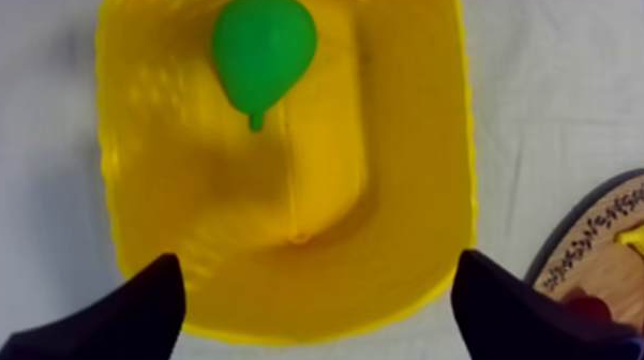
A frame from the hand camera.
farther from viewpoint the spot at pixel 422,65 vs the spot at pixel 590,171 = the spot at pixel 590,171
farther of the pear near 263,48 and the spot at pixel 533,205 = the spot at pixel 533,205
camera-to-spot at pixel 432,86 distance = 232 mm
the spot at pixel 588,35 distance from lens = 313 mm
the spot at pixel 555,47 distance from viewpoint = 313 mm
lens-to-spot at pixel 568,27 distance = 312 mm
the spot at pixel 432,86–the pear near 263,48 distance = 107 mm
